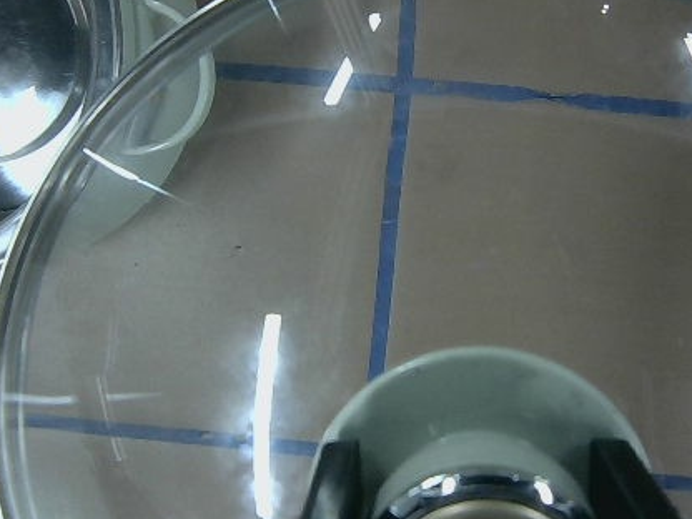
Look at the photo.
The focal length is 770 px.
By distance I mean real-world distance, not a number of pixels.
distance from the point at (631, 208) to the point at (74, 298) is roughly 347 mm
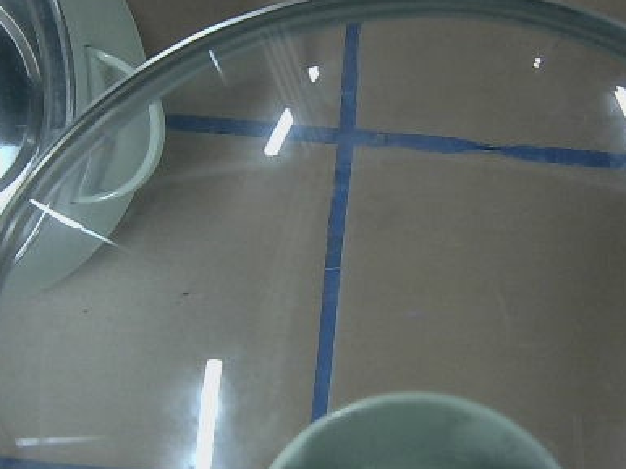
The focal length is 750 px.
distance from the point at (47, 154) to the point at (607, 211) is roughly 363 mm
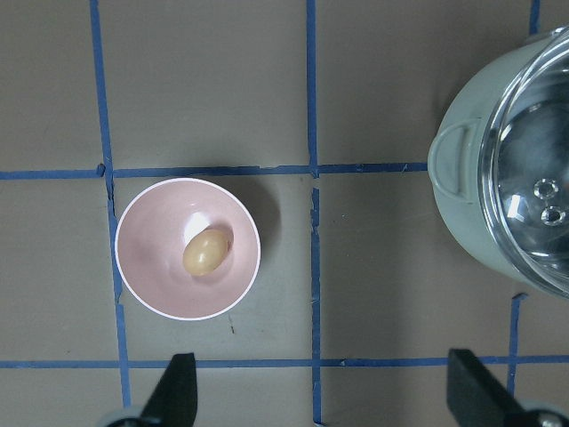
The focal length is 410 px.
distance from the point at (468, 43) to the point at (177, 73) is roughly 326 mm
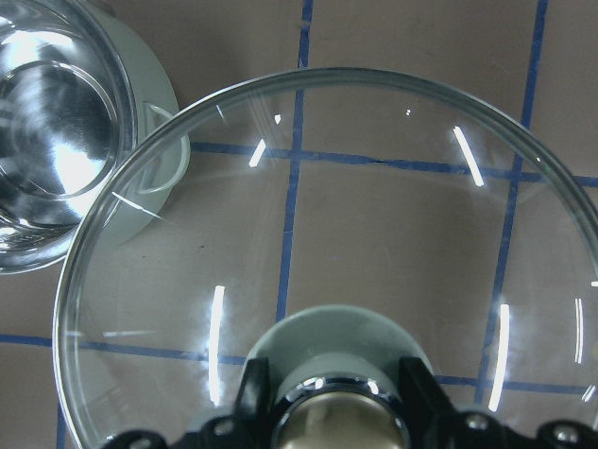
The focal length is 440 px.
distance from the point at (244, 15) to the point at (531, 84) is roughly 306 mm
